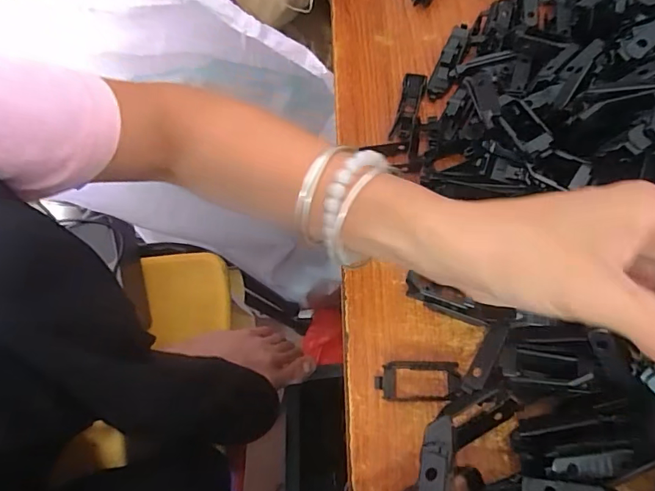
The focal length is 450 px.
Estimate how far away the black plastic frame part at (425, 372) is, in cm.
27.5
